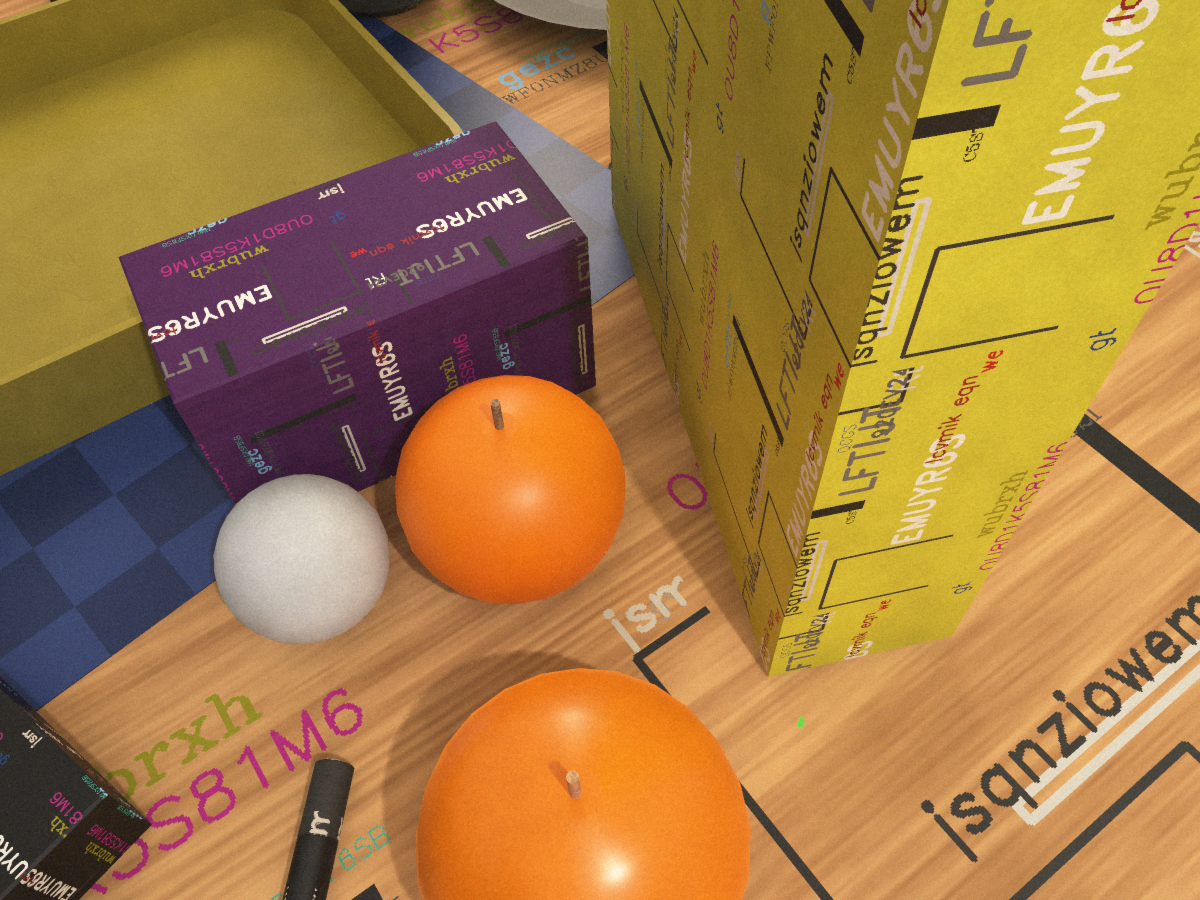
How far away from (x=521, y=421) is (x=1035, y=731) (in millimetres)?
164

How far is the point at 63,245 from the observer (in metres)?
0.394

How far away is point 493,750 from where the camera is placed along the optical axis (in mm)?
211

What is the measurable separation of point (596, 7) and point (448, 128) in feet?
0.466

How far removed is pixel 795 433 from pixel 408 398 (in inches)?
5.34

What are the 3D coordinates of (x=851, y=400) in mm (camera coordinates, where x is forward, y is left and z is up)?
(181, -45, 9)

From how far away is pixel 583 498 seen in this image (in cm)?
26.5

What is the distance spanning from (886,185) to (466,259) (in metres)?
0.164

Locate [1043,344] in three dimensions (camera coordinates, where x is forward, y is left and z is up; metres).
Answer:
(0.180, -0.079, 0.019)

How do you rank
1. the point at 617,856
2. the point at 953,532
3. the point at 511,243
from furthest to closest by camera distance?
the point at 511,243, the point at 953,532, the point at 617,856

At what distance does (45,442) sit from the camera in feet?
1.103

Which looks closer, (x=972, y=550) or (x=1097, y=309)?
(x=1097, y=309)

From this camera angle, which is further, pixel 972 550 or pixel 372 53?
pixel 372 53

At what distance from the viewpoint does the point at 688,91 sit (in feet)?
0.807

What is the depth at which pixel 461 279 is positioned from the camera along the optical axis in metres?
0.283

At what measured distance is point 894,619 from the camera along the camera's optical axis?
0.270 metres

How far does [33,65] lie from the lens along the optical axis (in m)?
0.446
